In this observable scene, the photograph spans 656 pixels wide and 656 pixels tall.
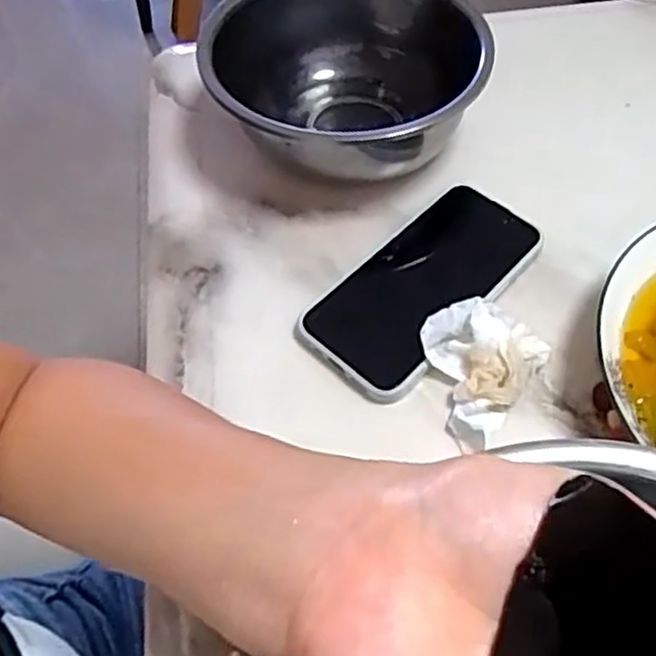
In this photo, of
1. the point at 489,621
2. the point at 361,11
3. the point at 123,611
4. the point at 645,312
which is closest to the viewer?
the point at 489,621

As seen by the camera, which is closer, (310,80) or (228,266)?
(228,266)

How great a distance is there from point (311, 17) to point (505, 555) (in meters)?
0.424

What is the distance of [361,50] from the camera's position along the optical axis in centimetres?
49.1

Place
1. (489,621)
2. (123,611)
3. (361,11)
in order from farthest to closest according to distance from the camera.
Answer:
(123,611)
(361,11)
(489,621)

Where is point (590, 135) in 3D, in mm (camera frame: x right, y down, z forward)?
(196, -143, 487)

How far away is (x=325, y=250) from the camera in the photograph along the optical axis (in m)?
0.441

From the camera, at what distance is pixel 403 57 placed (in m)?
0.481

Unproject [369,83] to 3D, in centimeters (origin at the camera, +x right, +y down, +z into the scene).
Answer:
(3.1, -18.6, 51.6)

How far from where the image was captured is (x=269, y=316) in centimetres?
41.5

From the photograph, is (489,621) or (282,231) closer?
(489,621)

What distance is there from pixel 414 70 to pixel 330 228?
14.1 cm

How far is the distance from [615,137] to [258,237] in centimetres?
27.0

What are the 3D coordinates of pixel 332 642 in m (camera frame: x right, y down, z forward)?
(0.003, 0.066, 0.168)

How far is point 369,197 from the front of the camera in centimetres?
45.6

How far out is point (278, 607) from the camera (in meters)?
0.185

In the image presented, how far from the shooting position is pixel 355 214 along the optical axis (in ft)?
1.488

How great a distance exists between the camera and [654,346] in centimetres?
35.6

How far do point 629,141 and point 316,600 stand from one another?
1.411 ft

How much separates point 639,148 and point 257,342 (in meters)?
0.309

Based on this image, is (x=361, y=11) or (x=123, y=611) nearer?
(x=361, y=11)

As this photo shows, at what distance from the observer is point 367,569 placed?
17.2cm

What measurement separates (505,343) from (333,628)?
0.227 meters
